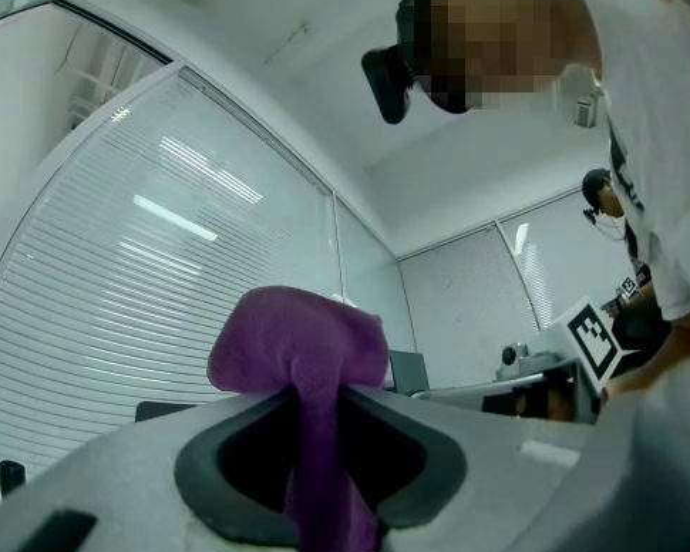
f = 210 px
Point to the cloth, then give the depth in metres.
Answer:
x=300, y=354, 0.10 m
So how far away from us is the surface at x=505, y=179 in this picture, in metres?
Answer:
It's about 2.01 m away.
